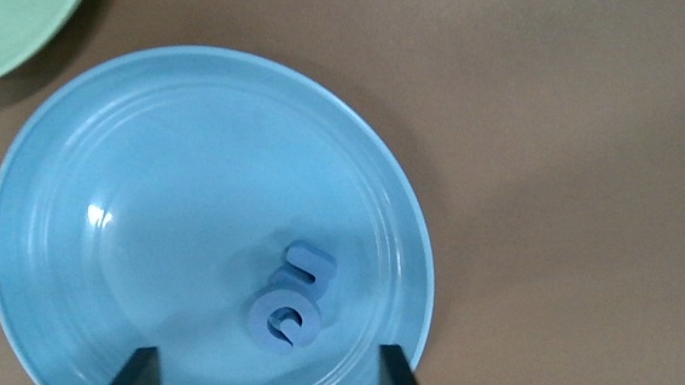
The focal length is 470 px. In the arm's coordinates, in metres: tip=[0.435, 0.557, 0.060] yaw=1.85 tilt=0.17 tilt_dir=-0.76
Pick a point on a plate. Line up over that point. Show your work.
Plate: at (94, 260)
Spot straight below the gripper: (292, 301)
Offset right in the picture ≈ -0.099 m
Offset up in the picture ≈ 0.013 m
Picture right, in the arm's axes = (cos(yaw), sin(yaw)) = (cos(1.85), sin(1.85)) = (-0.276, 0.961)
Picture up, in the arm's axes = (-sin(yaw), cos(yaw)) = (-0.961, -0.276)
Move = offset right × picture right + offset up × picture up = -0.099 × (-0.276, 0.961) + 0.013 × (-0.961, -0.276) = (0.015, -0.099) m
Goal = tip + move = (0.435, 0.557) + (0.015, -0.099) = (0.450, 0.458) m
Distance to move = √(0.015² + (-0.099)²) = 0.100 m
Already lined up (within 0.02 m)? 0.100 ≥ 0.02, so no
